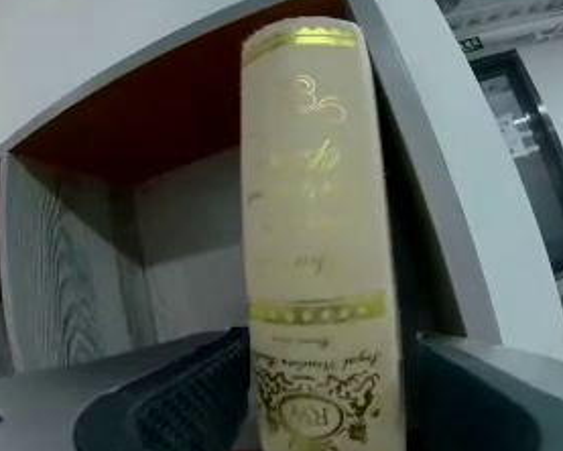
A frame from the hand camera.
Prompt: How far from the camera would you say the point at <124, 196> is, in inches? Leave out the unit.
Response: 11.4

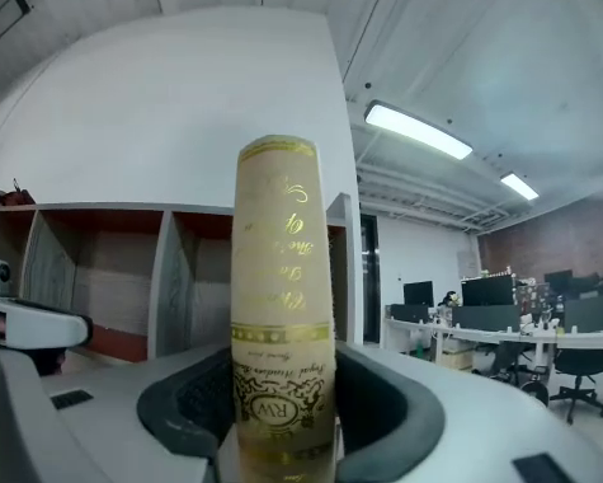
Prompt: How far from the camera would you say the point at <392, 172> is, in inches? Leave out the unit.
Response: 92.4

